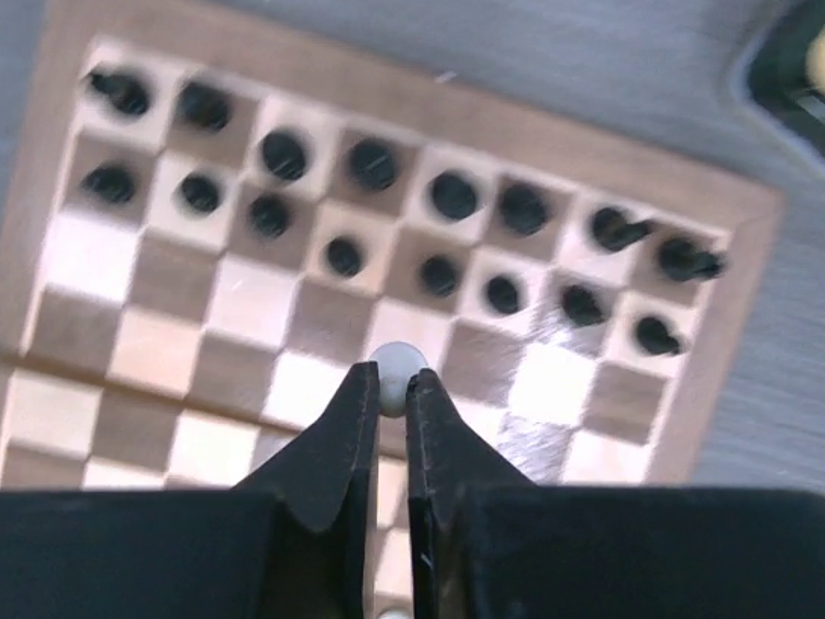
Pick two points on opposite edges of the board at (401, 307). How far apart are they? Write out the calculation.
Real size ~ 28.5 cm
Edge pixels: (4, 221), (724, 377)
Apparent size = sqrt((724 - 4)**2 + (377 - 221)**2) = 737 px
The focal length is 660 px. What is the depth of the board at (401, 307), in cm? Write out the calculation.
Depth = focal length * real size / apparent size = 660 * 28.5 / 737 = 25.5 cm
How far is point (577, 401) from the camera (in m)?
0.263
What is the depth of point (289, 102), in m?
0.238
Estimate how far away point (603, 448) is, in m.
0.267
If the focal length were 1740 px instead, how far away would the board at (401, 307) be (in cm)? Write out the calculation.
Depth = focal length * real size / apparent size = 1740 * 28.5 / 737 = 67.3 cm
